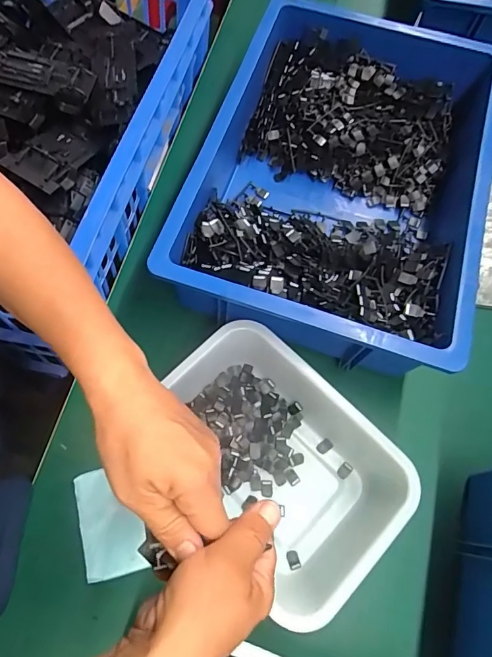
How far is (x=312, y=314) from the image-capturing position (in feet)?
1.357

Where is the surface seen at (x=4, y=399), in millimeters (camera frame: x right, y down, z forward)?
(-262, 77, 456)

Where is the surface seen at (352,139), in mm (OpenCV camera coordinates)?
(137, -248, 578)

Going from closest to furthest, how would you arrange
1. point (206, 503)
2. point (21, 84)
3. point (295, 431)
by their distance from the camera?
point (206, 503)
point (295, 431)
point (21, 84)

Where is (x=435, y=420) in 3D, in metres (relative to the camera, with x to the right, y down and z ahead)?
(0.211, 0.103, 0.502)

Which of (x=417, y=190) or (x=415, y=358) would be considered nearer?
(x=415, y=358)

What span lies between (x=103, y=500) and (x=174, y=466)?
23.0cm

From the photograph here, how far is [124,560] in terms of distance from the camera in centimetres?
42.2

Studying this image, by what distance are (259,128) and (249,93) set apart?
2.31 inches

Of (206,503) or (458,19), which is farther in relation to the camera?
(458,19)

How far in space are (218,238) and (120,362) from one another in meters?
0.244

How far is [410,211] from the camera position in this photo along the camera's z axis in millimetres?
595

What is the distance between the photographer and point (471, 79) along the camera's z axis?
1.969 ft

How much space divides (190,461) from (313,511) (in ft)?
0.809

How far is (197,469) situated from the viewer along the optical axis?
0.261 metres

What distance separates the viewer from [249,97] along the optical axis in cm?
60.3

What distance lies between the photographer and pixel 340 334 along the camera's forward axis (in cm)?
41.2

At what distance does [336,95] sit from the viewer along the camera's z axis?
1.933 ft

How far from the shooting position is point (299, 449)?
1.565 feet

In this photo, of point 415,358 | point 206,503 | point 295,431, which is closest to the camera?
point 206,503

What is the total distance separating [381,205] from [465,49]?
0.222m

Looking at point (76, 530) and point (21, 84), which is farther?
point (21, 84)

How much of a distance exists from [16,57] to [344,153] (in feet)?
1.580
